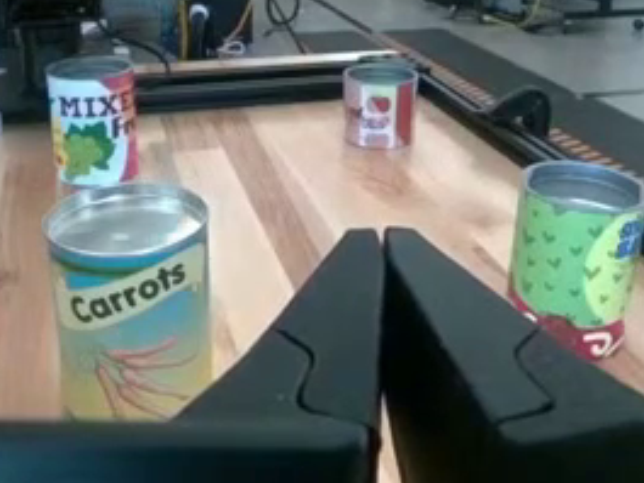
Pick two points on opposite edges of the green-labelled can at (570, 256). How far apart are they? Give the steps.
True size ≈ 5.9 cm
Opposite edges: (510, 244), (632, 269)
Apparent size = √((632 - 510)² + (269 - 244)²) = 125 px
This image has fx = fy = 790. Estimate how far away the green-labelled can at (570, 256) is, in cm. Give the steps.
Depth = focal length × true size / apparent size = 790 × 5.9 / 125 = 37.3 cm
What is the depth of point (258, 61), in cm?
87.6
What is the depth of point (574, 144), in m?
3.271
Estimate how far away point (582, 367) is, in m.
0.068
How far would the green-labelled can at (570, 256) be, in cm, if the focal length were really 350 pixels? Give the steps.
Depth = focal length × true size / apparent size = 350 × 5.9 / 125 = 16.5 cm
